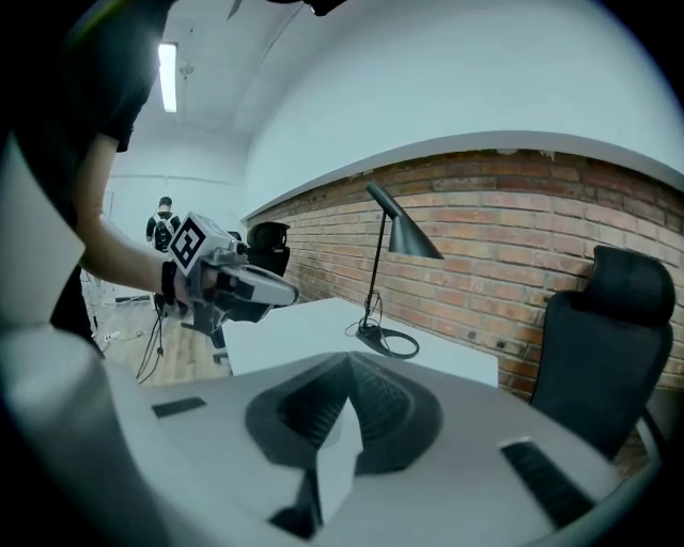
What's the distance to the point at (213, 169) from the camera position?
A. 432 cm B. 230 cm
B
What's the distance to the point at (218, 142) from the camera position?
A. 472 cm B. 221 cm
B
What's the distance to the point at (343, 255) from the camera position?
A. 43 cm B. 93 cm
B
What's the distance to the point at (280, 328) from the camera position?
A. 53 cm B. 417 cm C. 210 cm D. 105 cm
A
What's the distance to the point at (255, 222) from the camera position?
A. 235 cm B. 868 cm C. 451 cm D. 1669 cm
A
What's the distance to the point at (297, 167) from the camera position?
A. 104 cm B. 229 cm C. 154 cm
A
